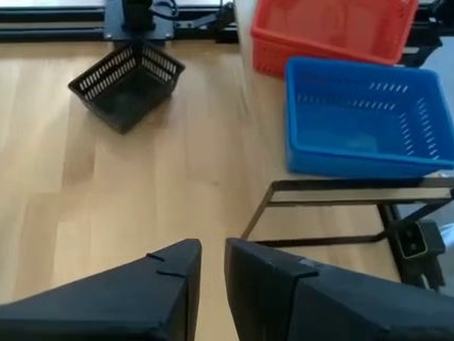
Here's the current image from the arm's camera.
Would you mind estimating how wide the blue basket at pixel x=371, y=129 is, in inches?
I'd put it at 6.6 inches.

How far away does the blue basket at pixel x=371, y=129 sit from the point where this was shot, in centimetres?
The camera is 39.8 centimetres from the blue basket at pixel x=371, y=129.

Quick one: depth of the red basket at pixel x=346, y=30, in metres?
Roughly 0.417 metres from the viewpoint.

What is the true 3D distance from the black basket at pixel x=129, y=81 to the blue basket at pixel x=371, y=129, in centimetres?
About 41.9 centimetres, straight-line.

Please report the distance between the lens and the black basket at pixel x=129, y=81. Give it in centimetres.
The black basket at pixel x=129, y=81 sits about 63.7 centimetres away.

